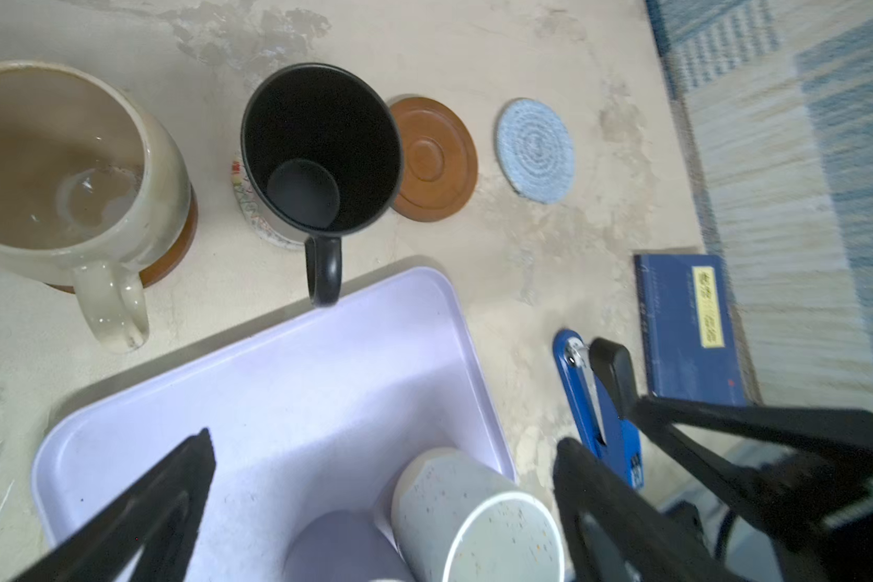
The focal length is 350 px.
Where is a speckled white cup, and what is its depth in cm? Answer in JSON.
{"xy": [472, 511], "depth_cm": 20.3}
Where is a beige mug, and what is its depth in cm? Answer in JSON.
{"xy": [85, 171], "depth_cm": 22.4}
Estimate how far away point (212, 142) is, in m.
0.267
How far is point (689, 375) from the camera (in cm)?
41.3
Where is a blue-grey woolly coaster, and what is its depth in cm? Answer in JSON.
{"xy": [532, 136], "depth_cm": 37.4}
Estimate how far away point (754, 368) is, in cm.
49.0
